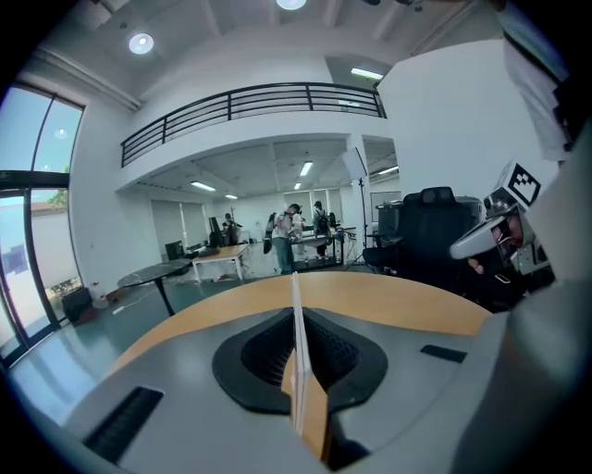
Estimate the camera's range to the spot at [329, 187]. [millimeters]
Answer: 5299 millimeters
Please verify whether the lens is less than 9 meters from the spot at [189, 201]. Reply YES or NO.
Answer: YES
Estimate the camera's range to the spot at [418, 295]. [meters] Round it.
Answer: 0.33 meters
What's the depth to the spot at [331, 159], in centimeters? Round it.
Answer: 347 centimeters
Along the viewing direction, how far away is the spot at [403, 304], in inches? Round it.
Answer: 13 inches
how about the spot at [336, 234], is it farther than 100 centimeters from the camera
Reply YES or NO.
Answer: YES
